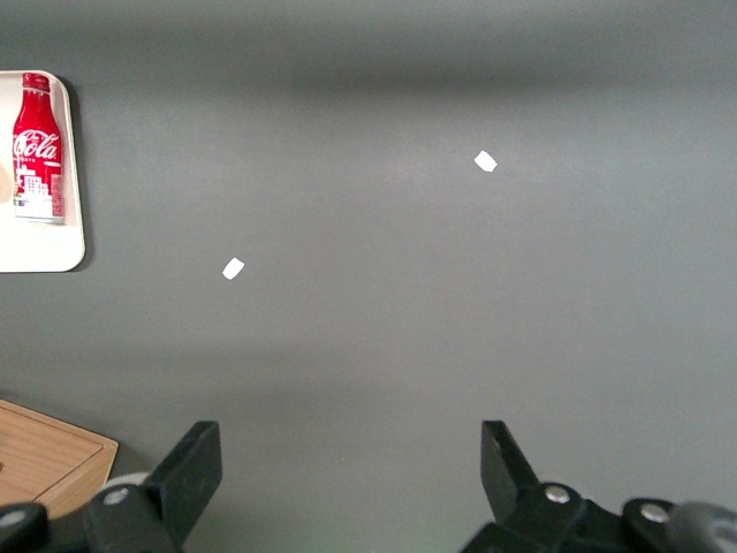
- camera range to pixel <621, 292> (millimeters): 600
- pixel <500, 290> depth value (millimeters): 597
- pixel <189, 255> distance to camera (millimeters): 587
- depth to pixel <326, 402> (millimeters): 617
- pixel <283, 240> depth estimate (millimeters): 585
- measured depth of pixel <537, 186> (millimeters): 577
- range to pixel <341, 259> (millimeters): 589
